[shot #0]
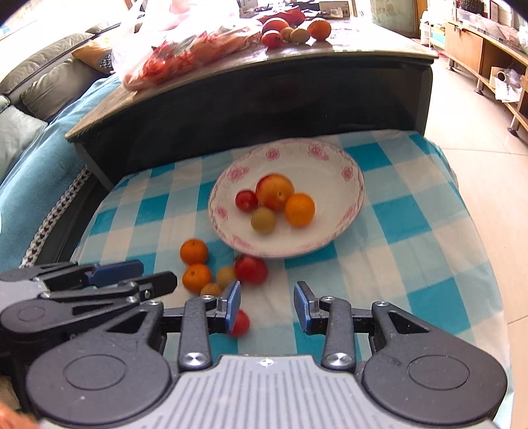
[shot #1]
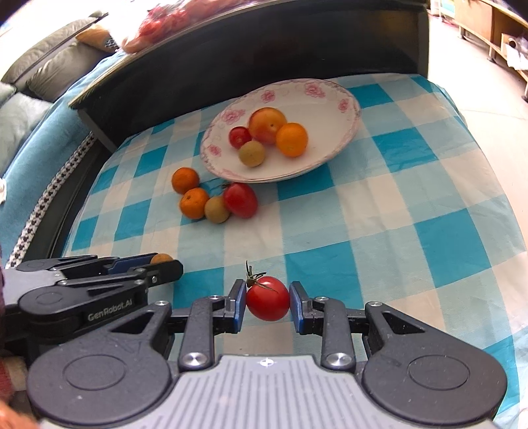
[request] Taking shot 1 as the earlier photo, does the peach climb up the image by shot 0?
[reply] no
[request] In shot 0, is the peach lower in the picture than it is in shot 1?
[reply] yes
